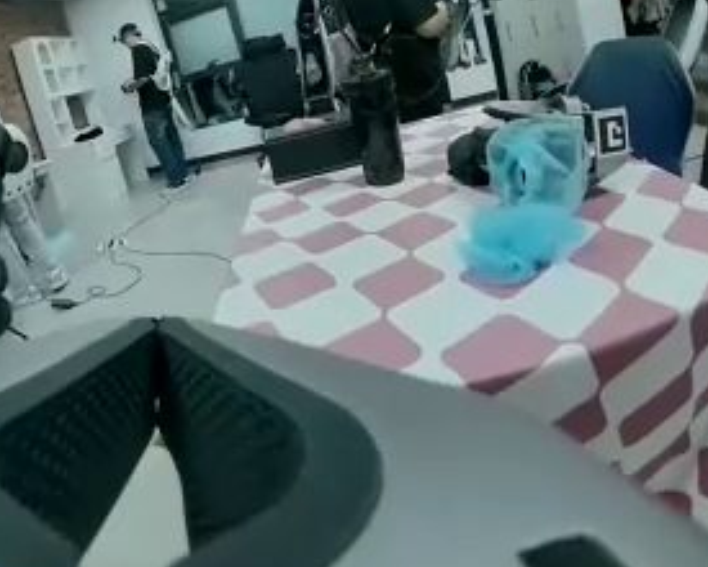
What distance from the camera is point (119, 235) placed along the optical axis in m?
2.67

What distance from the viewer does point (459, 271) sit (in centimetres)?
45.2

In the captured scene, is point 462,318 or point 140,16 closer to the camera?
point 462,318

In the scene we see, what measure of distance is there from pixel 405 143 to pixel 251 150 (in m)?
3.87

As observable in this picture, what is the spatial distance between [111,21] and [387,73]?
4.56 metres

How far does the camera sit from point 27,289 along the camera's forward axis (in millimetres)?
1831

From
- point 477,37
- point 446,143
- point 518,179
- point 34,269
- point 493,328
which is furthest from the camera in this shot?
point 477,37

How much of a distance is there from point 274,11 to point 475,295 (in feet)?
14.68

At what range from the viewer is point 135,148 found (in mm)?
3771

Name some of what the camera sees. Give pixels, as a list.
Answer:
- table (634, 256)

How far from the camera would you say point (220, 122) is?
13.736 feet

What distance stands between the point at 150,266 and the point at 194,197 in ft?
4.19

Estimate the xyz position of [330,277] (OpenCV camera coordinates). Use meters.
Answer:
(-0.026, -0.007, 0.477)

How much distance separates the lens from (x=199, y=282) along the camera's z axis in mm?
2026

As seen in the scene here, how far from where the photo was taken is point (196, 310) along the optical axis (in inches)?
71.47

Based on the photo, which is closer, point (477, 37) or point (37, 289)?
point (37, 289)

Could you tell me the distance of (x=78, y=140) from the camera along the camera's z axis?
2.89 m

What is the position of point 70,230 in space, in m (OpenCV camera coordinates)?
(-2.352, -0.306, 2.752)
